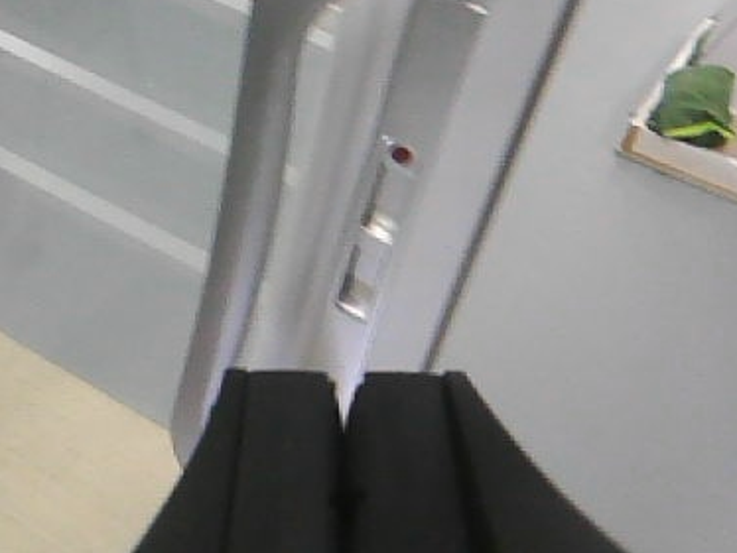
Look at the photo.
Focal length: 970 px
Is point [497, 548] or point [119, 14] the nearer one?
Looks like point [497, 548].
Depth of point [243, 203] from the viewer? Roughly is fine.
The depth is 350 mm.
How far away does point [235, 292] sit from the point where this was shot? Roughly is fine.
The depth is 385 mm.
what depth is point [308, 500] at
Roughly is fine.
Its depth is about 93 mm.
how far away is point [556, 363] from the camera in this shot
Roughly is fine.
Approximately 1833 mm.
